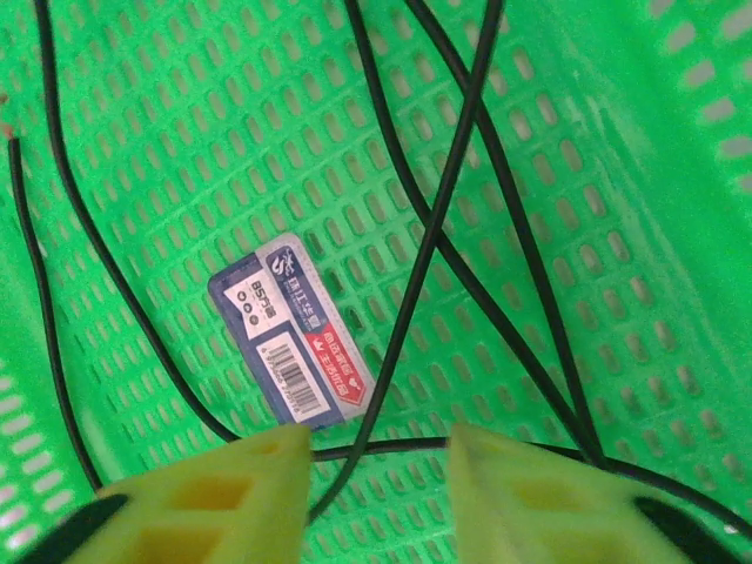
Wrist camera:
left or right of the jaws: the white barcode label at (303,398) -> Left
In this image, is the green basket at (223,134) less than 4.4 cm from the tips of the fingers? -> Nope
How far is it, along the gripper's heading, from the fingertips to the white barcode label at (303,398)? -> 3.6 cm
